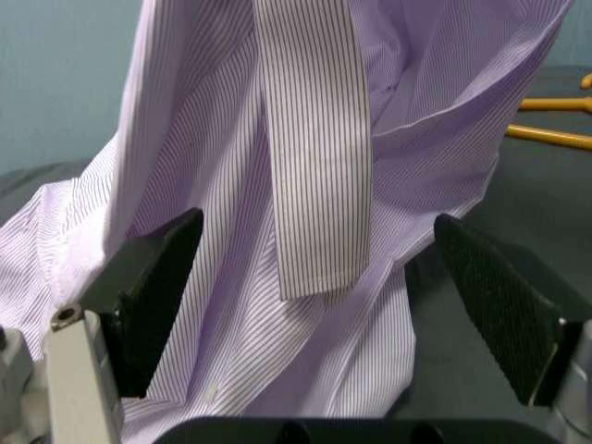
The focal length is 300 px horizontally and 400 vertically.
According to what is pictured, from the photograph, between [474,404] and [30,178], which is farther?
[30,178]

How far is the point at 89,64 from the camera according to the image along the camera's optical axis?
59.2 cm

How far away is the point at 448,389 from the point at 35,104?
0.81m

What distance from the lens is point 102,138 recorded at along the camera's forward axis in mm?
654

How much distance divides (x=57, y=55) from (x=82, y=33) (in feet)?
0.21

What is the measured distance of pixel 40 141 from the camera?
0.65 m

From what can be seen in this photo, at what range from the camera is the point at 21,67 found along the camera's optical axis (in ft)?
1.93

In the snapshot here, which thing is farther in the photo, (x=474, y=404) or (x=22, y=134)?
(x=22, y=134)

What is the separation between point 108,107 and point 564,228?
752 mm

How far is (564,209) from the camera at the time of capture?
0.907 ft

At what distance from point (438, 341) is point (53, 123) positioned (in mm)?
783

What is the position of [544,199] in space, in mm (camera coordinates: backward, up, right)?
(-291, 18, 246)

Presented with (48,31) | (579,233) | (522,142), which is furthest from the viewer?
(48,31)

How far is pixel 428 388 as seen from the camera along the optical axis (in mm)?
190

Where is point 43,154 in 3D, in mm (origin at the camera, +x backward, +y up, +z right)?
(-663, 117, -558)

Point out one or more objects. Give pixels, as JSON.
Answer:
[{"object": "hanging cloth", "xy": [314, 166]}]

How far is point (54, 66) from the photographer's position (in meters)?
0.59

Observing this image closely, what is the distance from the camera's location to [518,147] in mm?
369
